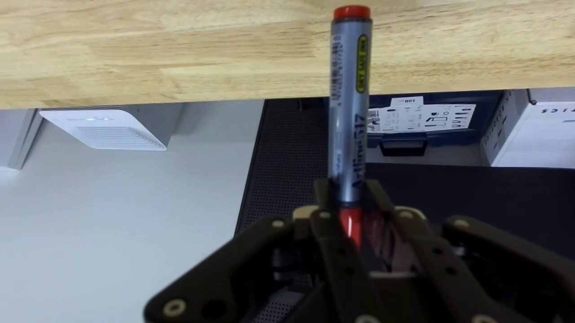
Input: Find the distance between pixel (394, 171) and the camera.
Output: 867 mm
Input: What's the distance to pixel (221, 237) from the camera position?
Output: 1003 mm
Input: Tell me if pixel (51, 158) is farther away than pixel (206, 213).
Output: Yep
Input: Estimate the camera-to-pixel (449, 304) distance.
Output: 75 mm
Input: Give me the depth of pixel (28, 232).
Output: 1202 mm
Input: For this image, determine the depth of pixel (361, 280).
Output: 85 mm
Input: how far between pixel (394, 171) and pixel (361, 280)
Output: 823 mm
